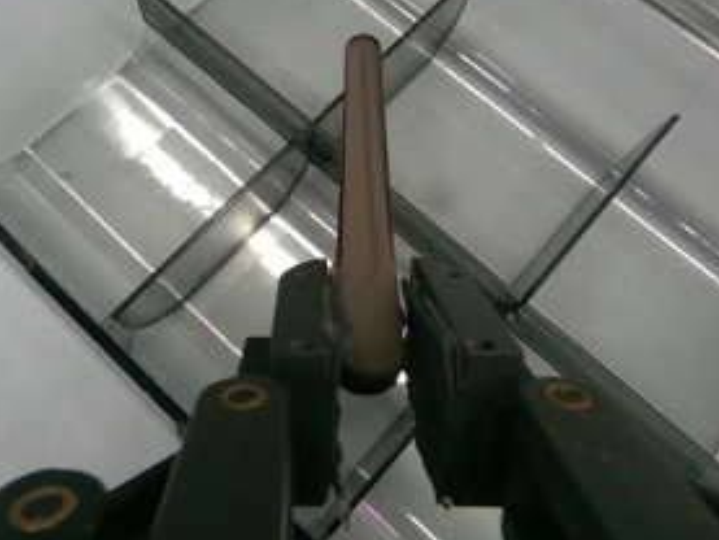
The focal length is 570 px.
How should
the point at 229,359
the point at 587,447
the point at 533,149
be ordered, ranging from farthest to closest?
the point at 533,149, the point at 229,359, the point at 587,447

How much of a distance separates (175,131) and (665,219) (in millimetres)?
130

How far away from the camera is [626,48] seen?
165 mm

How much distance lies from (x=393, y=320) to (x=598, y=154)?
9.1 cm

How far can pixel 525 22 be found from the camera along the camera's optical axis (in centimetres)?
16.4

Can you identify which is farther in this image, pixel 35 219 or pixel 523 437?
pixel 35 219

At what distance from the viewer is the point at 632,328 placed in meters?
0.143

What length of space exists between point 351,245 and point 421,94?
75mm

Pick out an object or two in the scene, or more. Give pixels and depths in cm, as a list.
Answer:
- crossing dividers (310, 146): 13.7 cm
- slim brown rounded stick (362, 211): 9.8 cm

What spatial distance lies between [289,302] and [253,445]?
3.2 cm

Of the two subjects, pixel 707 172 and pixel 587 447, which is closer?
pixel 587 447

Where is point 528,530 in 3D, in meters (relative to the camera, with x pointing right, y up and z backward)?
(0.020, -0.031, -0.067)

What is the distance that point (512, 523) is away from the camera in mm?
72

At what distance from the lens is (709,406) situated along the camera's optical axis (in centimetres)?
14.0

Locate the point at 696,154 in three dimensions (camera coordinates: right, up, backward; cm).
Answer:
(9.0, 3.1, -15.8)

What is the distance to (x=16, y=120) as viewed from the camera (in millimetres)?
136

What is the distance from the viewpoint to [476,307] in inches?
3.42

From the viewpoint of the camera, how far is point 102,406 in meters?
0.128
